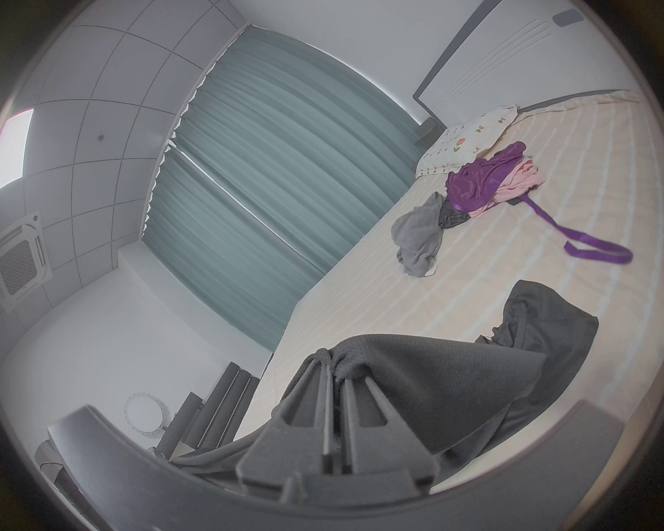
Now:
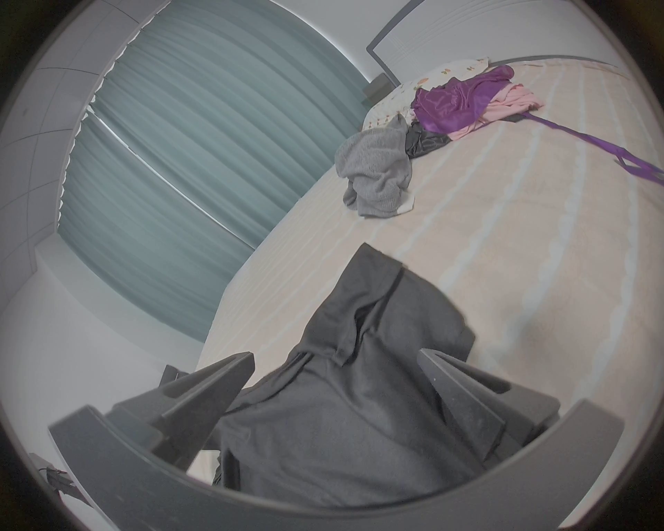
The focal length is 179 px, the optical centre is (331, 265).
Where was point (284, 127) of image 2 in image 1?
[348, 172]
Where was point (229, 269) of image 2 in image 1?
[299, 289]
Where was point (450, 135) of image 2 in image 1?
[470, 213]
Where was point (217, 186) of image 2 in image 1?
[293, 221]
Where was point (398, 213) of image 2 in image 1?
[426, 275]
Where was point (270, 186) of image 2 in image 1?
[338, 222]
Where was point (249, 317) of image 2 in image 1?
[325, 330]
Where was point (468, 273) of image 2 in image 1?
[446, 317]
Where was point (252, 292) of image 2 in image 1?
[327, 312]
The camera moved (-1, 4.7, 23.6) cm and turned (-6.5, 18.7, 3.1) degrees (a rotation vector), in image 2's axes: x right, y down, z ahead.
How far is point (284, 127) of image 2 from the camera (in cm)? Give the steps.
In image 1: (348, 172)
Lens distortion: too large to triangulate
Estimated depth ≈ 110.9 cm
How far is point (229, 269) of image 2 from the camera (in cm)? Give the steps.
In image 1: (299, 289)
Lens distortion: too large to triangulate
Estimated depth ≈ 156.7 cm
